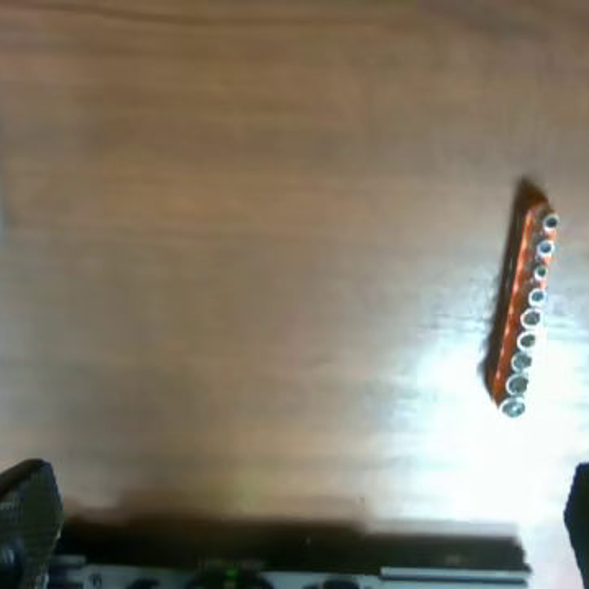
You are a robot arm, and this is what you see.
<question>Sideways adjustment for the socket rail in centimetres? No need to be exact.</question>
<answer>11 to the right</answer>
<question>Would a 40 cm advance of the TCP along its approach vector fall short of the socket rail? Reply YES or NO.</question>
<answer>NO</answer>
